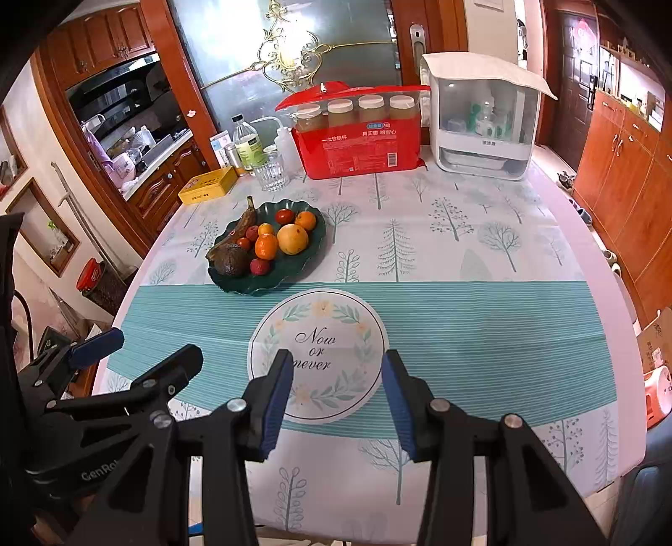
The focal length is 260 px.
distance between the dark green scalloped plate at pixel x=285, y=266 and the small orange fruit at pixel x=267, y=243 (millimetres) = 52
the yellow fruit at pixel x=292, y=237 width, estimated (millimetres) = 53
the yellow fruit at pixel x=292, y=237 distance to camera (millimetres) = 421
